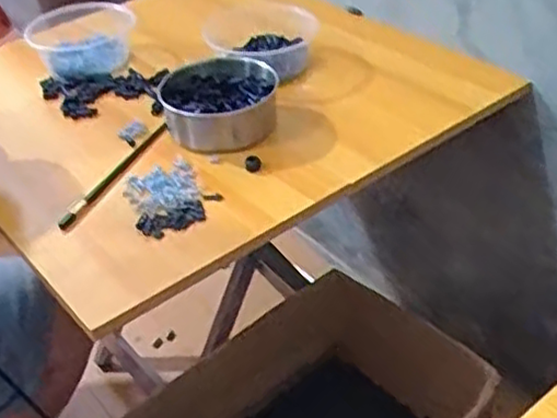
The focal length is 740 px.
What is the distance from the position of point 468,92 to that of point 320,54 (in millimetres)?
209

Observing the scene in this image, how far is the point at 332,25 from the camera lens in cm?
99.5

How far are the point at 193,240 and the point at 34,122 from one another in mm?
436

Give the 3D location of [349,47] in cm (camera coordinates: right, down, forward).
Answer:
(9.4, -21.4, 98.6)

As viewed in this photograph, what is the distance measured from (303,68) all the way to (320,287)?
0.315 meters

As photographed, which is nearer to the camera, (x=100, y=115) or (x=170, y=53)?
(x=100, y=115)

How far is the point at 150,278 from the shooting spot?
0.661m

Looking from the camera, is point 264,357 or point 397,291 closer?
point 264,357

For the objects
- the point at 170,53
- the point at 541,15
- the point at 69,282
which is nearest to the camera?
the point at 69,282

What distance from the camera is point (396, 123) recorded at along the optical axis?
3.123 ft

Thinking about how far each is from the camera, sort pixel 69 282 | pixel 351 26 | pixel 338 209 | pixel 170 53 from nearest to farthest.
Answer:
pixel 69 282, pixel 351 26, pixel 170 53, pixel 338 209

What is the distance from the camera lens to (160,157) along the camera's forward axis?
841 millimetres

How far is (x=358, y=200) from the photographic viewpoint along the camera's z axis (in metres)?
1.322

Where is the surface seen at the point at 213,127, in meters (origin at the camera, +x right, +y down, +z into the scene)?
(-0.073, -0.092, 0.837)

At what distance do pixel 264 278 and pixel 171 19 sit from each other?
407 mm

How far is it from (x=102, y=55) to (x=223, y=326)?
41.4 cm

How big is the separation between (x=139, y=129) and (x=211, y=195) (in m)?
0.160

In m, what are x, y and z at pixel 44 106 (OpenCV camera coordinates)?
(-0.332, -0.145, 1.043)

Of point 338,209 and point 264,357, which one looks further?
point 338,209

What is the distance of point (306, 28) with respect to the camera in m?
1.019

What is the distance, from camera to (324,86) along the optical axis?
937 mm

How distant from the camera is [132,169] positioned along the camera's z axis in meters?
0.822

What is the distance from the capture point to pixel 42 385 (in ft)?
2.654
